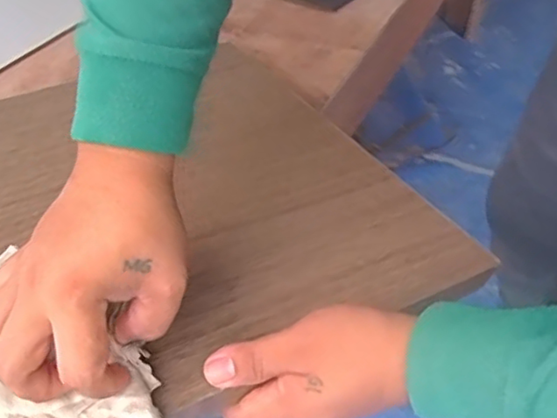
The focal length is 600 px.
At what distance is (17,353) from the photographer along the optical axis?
11.52 inches

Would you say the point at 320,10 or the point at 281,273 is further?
the point at 320,10

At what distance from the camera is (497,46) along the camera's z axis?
7.651ft

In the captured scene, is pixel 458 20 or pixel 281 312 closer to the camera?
pixel 281 312

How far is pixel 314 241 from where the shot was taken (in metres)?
0.454

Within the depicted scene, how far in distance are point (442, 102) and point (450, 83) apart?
0.085 metres

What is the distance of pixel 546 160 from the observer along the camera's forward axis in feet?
2.103

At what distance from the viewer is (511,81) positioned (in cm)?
185.5

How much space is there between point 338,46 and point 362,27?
57 millimetres

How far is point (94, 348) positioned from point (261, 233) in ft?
0.622

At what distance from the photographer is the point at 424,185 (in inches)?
61.89

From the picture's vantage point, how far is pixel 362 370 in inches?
13.56

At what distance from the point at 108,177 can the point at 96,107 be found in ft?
0.126

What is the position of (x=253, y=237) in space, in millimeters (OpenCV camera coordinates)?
(-20, 21, 452)

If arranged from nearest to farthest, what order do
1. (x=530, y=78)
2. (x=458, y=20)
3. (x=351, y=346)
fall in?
(x=351, y=346) < (x=530, y=78) < (x=458, y=20)

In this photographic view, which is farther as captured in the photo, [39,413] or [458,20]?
[458,20]

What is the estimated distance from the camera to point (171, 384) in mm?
354

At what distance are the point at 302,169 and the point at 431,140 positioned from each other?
1266 mm

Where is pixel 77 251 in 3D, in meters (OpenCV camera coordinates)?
(-0.101, 0.021, 0.293)

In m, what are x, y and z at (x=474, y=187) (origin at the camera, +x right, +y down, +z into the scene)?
(0.471, -0.057, 1.552)

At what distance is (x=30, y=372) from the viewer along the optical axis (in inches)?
11.83

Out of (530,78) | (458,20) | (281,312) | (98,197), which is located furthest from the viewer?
(458,20)

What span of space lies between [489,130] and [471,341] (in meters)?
1.535
